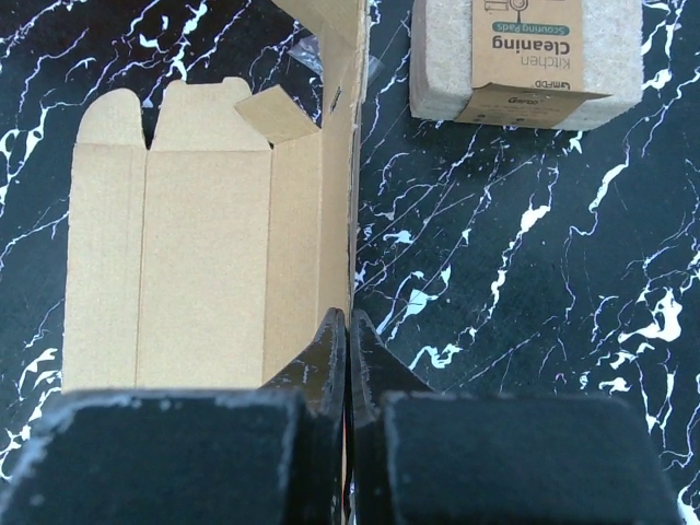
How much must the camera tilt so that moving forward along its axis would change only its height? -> about 8°
